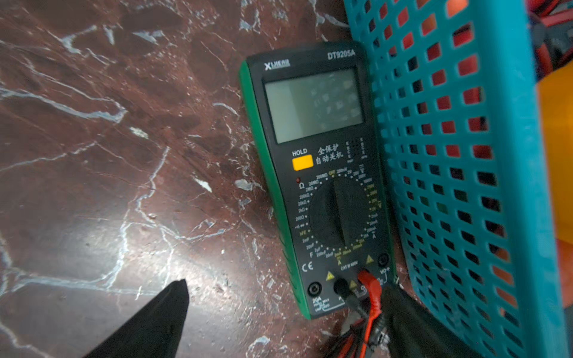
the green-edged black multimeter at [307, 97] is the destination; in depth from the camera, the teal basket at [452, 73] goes farther
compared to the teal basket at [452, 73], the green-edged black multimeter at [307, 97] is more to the left in this shot.
